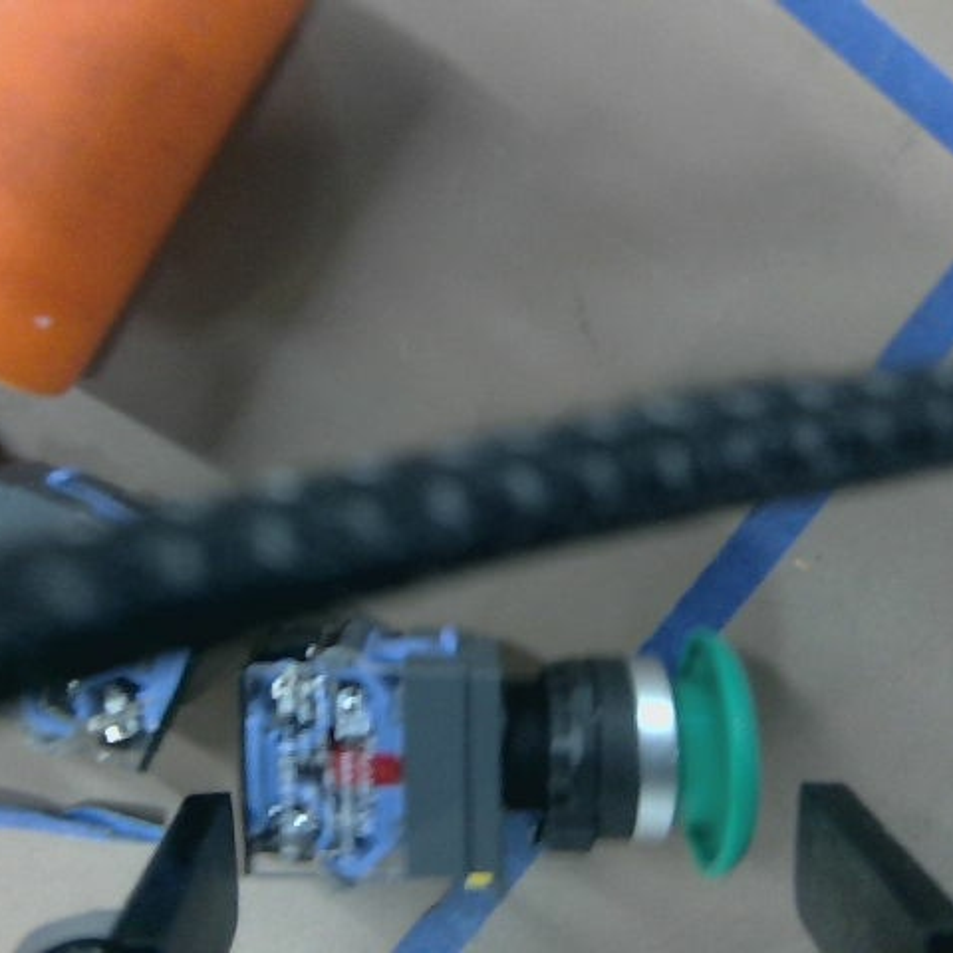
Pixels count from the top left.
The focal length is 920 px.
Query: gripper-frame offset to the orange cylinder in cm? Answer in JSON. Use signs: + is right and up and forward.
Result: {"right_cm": -7.1, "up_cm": 10.5, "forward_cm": -2.6}
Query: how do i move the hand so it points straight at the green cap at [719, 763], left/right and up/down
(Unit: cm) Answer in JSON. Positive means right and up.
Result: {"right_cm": 3.3, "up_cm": 1.3}
